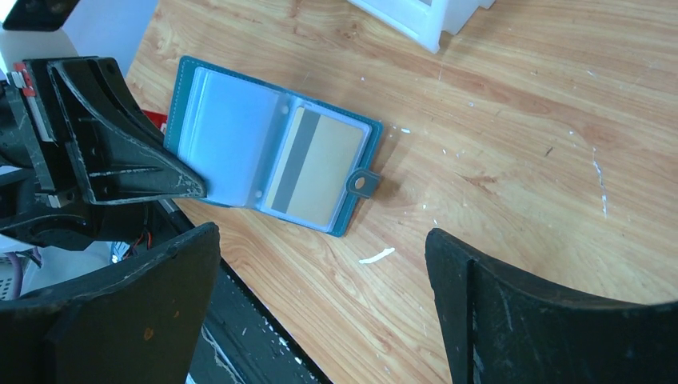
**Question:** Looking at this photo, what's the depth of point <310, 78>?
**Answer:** It's 35.3 centimetres away.

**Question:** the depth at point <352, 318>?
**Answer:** Approximately 28.5 centimetres.

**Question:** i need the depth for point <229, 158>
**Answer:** Looks like 25.5 centimetres.

